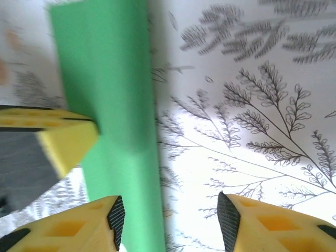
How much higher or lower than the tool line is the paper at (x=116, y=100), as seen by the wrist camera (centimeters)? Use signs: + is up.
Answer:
+3.5
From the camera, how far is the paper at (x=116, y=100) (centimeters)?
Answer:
11.9
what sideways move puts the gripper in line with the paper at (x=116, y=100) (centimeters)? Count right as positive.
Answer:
-3.2
